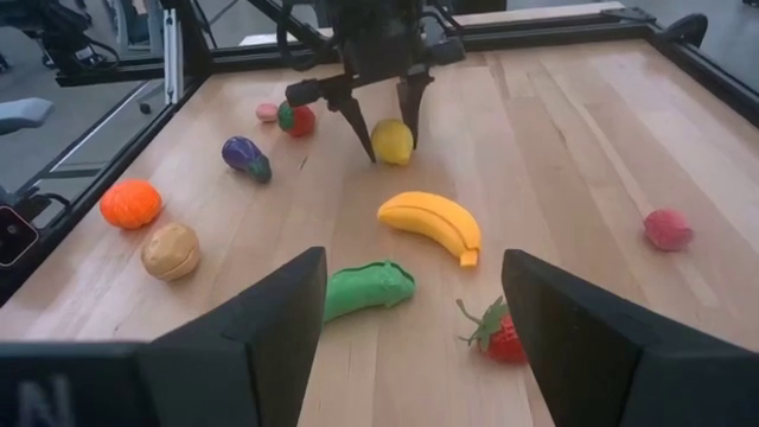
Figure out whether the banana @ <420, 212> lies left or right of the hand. right
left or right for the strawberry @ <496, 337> right
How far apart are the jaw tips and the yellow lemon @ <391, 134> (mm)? roughly 310 millimetres
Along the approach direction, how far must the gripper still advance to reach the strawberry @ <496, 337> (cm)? roughly 9.7 centimetres
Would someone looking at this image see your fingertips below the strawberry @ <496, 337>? no
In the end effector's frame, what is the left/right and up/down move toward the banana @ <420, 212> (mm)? right 24 millimetres and down 58 millimetres
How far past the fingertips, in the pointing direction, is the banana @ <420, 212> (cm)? roughly 20.2 centimetres
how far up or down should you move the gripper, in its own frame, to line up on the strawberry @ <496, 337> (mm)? down 99 millimetres
